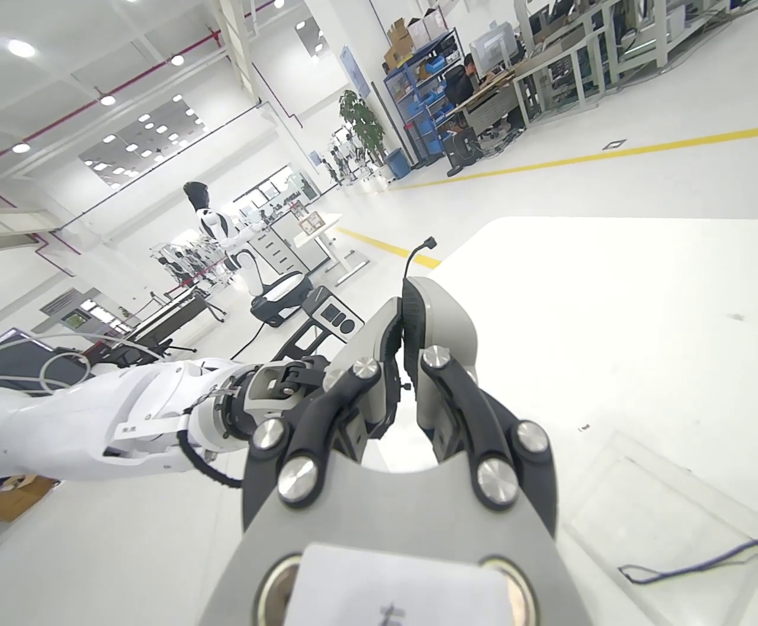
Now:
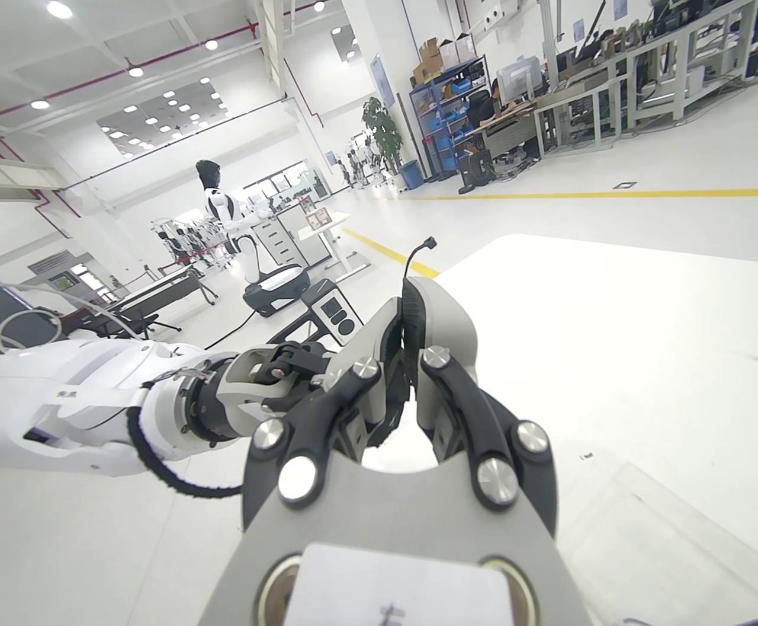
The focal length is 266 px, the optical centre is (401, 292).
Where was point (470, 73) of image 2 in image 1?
[443, 50]
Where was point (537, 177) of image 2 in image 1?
[524, 148]
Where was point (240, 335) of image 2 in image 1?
[254, 348]
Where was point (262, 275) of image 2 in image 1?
[265, 287]
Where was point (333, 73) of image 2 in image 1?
[304, 70]
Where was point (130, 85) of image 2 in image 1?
[105, 114]
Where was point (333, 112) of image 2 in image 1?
[310, 110]
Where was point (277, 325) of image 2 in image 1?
[286, 333]
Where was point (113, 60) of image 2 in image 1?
[83, 91]
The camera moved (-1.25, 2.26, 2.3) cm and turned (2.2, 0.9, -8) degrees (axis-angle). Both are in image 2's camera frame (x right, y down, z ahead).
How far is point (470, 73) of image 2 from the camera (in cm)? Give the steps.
In image 1: (443, 50)
Lens distortion: small
Corrected for the turn = (443, 50) rotated by (-2.2, -0.9, 8) degrees = (469, 76)
Shift in y = 76 − 73 = 3 px, too small to triangulate
Depth ≈ 396.0 cm
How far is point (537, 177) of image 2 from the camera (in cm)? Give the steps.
In image 1: (524, 148)
Lens distortion: small
Corrected for the turn = (524, 148) rotated by (-2.2, -0.9, 8) degrees = (534, 180)
Shift in x = 534 − 537 = -3 px, too small to triangulate
Depth ≈ 305.8 cm
